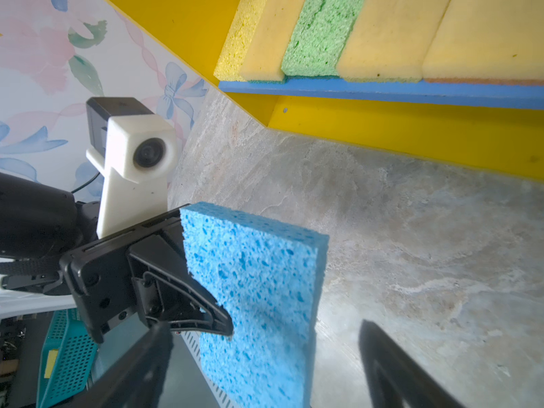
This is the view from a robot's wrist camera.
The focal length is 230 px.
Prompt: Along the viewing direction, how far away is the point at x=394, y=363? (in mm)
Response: 70 mm

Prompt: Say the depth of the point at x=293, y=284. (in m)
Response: 0.094 m

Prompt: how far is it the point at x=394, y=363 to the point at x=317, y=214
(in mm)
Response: 307 mm

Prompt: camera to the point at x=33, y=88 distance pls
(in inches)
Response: 17.9 in

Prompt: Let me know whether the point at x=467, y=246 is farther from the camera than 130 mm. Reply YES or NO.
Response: YES

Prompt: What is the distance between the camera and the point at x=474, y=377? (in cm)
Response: 23.5 cm

